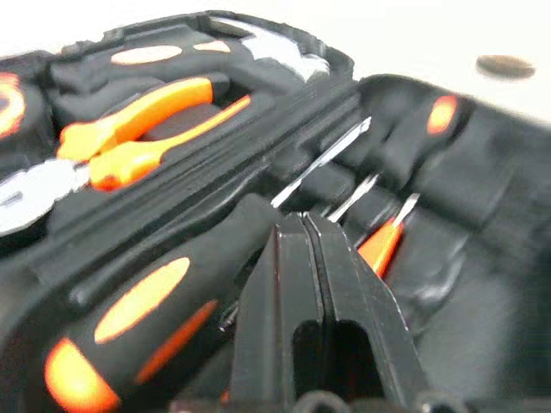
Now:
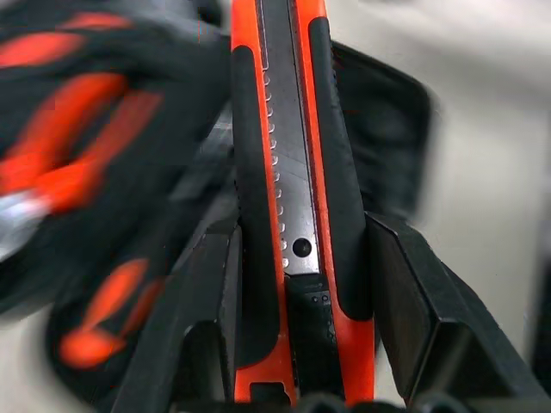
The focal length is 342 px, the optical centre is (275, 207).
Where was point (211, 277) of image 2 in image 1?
on the gripper
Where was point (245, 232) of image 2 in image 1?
on the gripper
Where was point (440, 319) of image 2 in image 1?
on the gripper
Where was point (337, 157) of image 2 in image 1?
moved
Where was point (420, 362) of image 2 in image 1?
on the gripper
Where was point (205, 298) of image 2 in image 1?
on the gripper
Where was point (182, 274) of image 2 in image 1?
on the gripper
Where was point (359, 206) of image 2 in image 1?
on the gripper
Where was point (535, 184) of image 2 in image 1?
out of view
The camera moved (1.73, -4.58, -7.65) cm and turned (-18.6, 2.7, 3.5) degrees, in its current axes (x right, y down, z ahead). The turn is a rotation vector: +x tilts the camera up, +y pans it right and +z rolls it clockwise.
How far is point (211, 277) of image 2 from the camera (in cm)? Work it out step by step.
Match in image 1: it moves with the camera, so can't triangulate
Depth: about 6.6 cm
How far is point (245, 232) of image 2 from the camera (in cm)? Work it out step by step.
Match in image 1: it moves with the camera, so can't triangulate
Depth: about 9.3 cm
